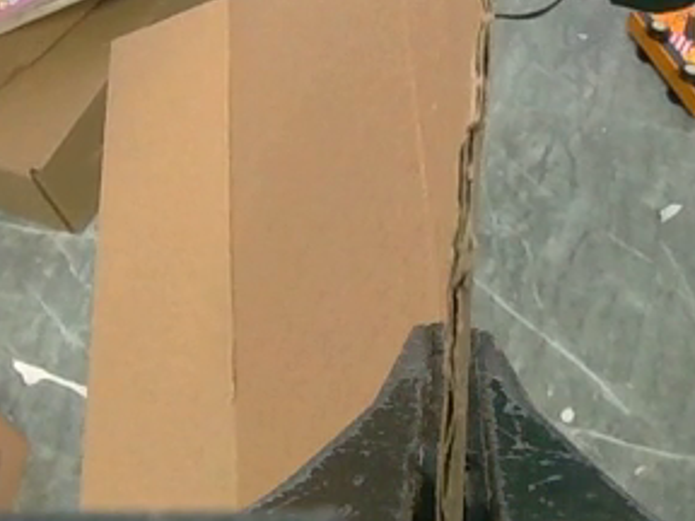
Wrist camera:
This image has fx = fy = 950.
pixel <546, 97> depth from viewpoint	23 in.
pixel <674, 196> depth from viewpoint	22 in.
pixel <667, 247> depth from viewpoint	21 in.
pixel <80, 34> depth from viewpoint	23 in.
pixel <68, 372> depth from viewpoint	22 in.
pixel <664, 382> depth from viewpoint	19 in.
